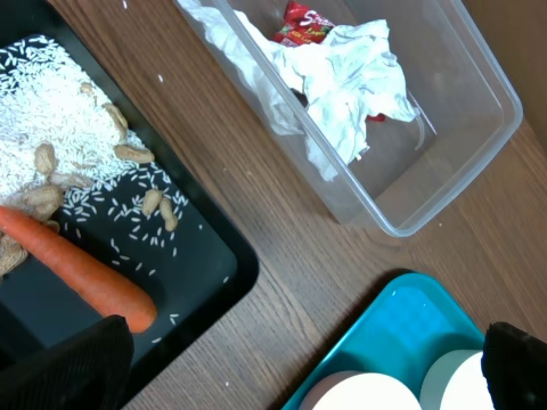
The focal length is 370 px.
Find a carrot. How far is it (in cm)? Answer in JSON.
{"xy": [104, 288], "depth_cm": 26.3}
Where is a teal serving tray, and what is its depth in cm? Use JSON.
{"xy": [415, 325], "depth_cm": 38.7}
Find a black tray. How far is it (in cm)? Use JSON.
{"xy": [15, 318], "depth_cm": 26.5}
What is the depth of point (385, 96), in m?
0.346
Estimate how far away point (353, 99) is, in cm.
34.1
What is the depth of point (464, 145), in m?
0.353
